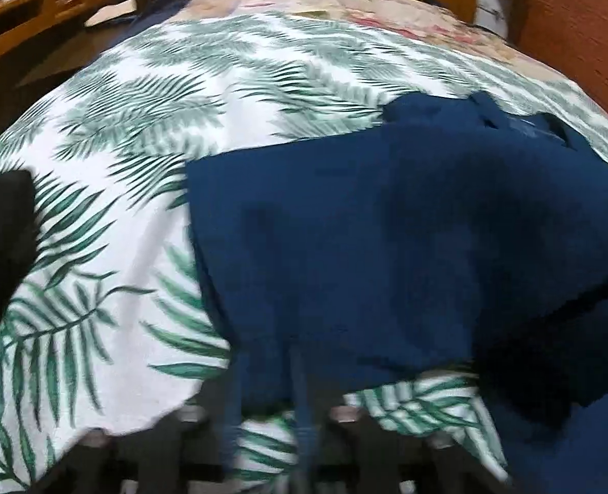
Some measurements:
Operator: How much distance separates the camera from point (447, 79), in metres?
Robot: ~0.377 m
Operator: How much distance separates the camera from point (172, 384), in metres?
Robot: ~0.100 m
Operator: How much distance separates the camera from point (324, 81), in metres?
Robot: ~0.278 m
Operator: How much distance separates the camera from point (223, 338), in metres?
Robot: ~0.111 m
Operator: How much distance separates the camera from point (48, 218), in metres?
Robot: ~0.138 m
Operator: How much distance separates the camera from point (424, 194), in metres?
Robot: ~0.124 m
